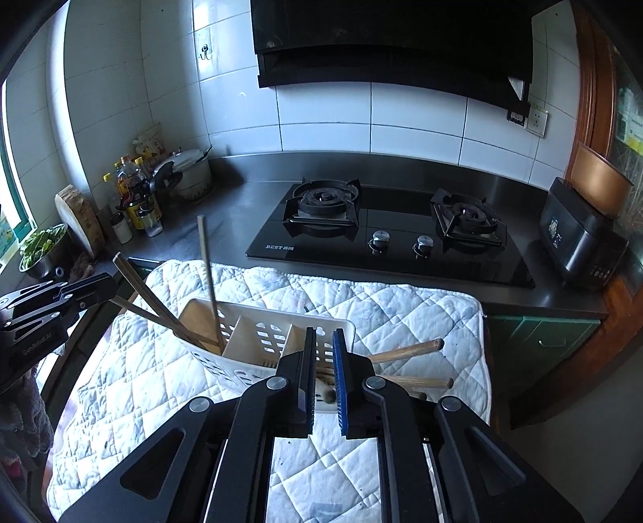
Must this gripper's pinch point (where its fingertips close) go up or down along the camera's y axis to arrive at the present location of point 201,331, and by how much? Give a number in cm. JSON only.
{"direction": "down", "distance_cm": 3.5}

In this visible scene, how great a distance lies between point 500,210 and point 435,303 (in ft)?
2.016

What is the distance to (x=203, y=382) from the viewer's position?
0.329m

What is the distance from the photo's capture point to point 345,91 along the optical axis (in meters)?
0.651

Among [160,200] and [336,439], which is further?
[160,200]

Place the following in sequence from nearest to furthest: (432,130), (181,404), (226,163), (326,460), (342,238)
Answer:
(326,460), (181,404), (342,238), (432,130), (226,163)

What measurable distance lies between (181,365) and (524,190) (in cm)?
117.2

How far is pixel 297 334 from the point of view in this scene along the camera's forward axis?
262 mm

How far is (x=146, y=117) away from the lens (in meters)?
0.756

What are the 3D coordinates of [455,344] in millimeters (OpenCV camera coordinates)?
(220, 114, 351)

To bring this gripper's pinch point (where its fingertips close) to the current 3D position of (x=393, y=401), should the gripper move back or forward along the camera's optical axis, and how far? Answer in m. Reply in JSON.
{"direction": "back", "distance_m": 0.059}

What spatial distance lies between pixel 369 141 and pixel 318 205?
0.345m

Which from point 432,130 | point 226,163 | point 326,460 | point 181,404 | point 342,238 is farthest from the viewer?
point 226,163

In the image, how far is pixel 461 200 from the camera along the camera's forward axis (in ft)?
2.176

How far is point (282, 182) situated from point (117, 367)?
81.5cm

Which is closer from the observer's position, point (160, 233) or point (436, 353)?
point (436, 353)

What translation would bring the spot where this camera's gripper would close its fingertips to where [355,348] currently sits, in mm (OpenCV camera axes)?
(52, 78, 239)

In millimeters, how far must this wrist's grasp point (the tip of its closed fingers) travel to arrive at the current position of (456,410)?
80

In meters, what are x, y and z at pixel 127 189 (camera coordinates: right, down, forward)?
(-0.669, -0.293, 0.631)

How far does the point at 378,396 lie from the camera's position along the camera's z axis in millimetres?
73

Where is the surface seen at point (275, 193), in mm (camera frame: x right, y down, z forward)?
(-160, -285, 836)

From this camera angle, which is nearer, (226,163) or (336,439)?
(336,439)

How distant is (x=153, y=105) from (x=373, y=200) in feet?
3.555

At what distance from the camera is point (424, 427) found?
0.210 ft

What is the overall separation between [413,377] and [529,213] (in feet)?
2.907

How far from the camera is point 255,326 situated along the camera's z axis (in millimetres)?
277

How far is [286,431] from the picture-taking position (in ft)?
0.214
